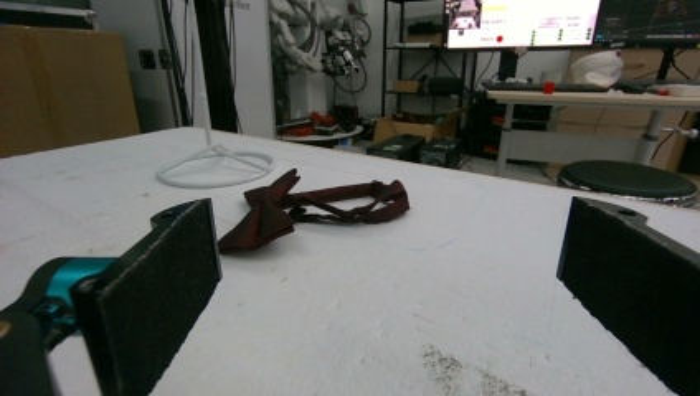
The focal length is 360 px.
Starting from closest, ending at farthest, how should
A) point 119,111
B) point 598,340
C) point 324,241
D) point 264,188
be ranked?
point 598,340, point 324,241, point 264,188, point 119,111

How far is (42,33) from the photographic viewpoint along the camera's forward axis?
1.511m

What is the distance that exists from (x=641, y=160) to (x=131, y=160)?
6.259 ft

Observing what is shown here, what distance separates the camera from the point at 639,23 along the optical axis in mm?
1407

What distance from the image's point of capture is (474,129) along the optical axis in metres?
2.725

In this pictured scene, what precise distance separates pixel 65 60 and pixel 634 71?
2.581 metres

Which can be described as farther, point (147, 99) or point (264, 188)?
point (147, 99)

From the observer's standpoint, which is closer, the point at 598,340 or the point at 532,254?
the point at 598,340

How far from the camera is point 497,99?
1323mm

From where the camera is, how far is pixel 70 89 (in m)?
1.627

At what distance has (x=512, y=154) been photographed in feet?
5.835

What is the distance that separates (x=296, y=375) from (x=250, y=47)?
257.6cm

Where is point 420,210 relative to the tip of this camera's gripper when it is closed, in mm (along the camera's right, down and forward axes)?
(55, 5, 215)

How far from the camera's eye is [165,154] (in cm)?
51.8

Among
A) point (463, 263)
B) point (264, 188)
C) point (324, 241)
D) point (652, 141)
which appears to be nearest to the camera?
point (463, 263)

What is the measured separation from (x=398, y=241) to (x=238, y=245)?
0.383 ft

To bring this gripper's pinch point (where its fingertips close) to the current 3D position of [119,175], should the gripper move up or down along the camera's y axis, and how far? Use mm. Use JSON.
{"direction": "up", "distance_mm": 33}

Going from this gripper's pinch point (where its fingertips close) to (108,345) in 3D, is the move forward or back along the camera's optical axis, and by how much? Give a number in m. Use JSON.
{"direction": "back", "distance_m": 0.059}

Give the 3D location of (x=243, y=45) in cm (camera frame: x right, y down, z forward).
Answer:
(-70.3, -100.7, 236.5)

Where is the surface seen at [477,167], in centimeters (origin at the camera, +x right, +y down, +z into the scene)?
(91.4, -21.4, 256.0)

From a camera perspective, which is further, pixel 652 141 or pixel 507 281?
pixel 652 141

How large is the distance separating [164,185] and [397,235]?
268 millimetres

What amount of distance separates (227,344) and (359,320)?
0.068 m

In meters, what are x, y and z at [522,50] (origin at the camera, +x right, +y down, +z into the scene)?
(0.751, -0.640, 1.550)

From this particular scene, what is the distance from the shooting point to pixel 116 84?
5.839 feet

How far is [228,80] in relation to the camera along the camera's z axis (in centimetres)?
143.0

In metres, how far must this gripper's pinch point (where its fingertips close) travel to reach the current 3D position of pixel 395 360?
0.090
